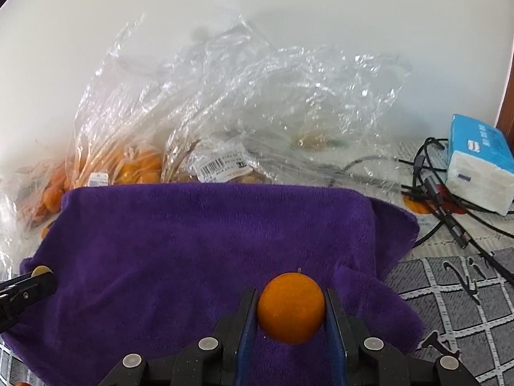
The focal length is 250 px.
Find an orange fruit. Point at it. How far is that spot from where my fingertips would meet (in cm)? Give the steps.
Where the fingertips would meet: at (292, 300), depth ~ 12.9 cm
Orange fruit: at (291, 303), depth ~ 10.3 cm
Ahead = object depth - fingertip depth = 10.3 - 12.9 = -2.6 cm
Right of the fingertips ~ -0.1 cm
Down from the fingertips ~ -0.7 cm
Total distance = sqrt(ahead**2 + right**2 + down**2) = sqrt((-2.6)**2 + (-0.1)**2 + (-0.7)**2) = 2.7 cm
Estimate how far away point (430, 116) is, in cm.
31.9
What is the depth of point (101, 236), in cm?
22.1
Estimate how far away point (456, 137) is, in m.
0.24
